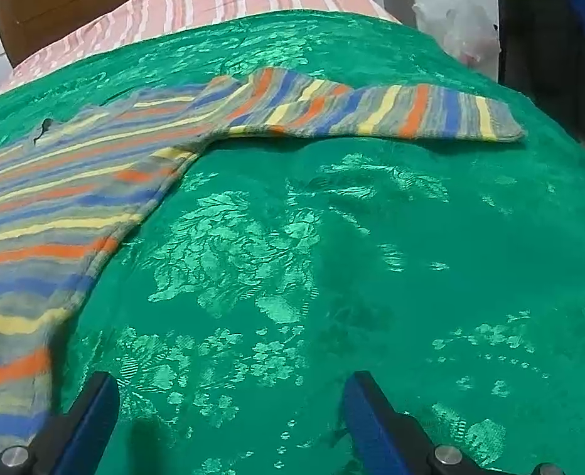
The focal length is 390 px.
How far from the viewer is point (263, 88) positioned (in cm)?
36.5

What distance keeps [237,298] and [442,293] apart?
88 mm

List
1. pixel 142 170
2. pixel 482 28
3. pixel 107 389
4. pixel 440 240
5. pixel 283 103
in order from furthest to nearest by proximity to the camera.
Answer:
pixel 482 28 > pixel 283 103 > pixel 142 170 > pixel 440 240 > pixel 107 389

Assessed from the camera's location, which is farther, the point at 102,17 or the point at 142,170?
the point at 102,17

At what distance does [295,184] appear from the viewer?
23.2 cm

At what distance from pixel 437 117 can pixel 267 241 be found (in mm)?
171

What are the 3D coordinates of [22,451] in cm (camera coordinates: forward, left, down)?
(5.8, 5.6, 4.5)

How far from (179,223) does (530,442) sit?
0.651 ft

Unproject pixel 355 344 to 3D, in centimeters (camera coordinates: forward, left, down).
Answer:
(14.1, -2.5, 3.9)

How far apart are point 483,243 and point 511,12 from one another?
1751mm

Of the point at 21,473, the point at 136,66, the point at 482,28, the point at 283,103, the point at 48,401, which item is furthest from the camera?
the point at 482,28

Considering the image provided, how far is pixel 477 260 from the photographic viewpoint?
16.4 centimetres

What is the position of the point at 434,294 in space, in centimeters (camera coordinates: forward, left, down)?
(15.4, -6.0, 2.2)

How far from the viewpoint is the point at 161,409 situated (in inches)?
4.91

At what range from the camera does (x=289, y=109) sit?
12.27 inches

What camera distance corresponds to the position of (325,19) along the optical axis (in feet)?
2.493

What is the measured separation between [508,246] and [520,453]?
100mm

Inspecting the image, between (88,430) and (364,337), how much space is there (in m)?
0.102

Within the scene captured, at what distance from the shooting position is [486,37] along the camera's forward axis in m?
1.368

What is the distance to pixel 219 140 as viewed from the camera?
29.6cm

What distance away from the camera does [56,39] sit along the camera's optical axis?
5.008ft

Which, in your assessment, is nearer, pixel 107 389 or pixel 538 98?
pixel 107 389

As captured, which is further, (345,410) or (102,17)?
(102,17)
